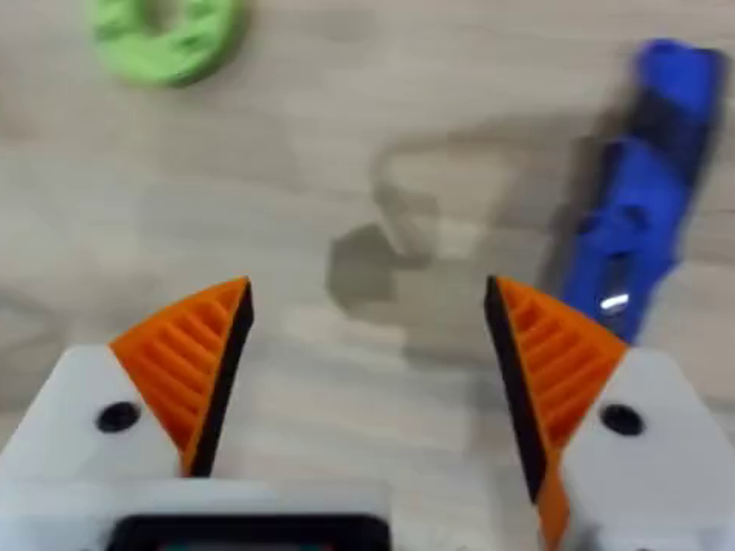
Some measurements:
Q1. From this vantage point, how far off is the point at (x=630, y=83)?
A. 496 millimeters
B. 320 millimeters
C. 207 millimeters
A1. B

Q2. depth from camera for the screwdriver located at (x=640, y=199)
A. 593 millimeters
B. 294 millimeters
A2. B

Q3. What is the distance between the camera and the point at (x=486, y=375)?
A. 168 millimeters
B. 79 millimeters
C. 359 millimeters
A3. C

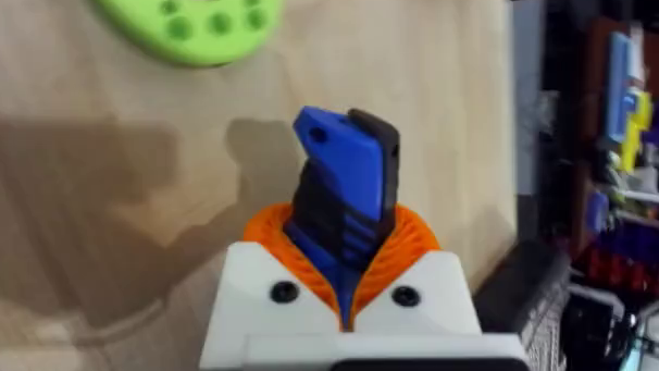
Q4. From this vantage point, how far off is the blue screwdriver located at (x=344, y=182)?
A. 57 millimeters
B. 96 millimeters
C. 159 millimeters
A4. C

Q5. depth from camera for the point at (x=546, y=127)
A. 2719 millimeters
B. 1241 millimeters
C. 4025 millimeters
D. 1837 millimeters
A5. B

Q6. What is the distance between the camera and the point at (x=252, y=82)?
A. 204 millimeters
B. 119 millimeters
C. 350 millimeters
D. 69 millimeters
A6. A

